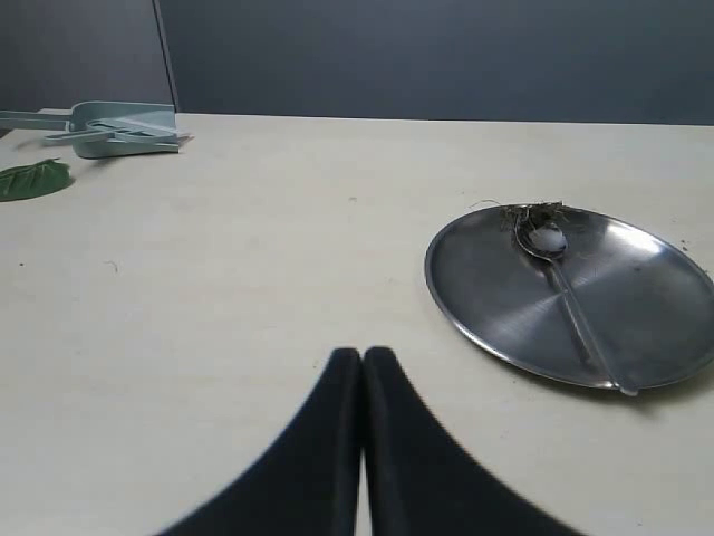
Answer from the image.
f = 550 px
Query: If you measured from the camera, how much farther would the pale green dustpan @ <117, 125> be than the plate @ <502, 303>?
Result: 232mm.
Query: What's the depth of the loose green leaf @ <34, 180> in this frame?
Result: 530mm.
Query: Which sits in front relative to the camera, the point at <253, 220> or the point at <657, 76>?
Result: The point at <253, 220>.
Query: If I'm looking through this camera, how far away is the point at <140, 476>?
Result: 283mm.
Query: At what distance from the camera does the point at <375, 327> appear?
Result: 372mm.
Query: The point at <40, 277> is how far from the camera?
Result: 417mm.
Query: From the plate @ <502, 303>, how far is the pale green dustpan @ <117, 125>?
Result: 471mm.
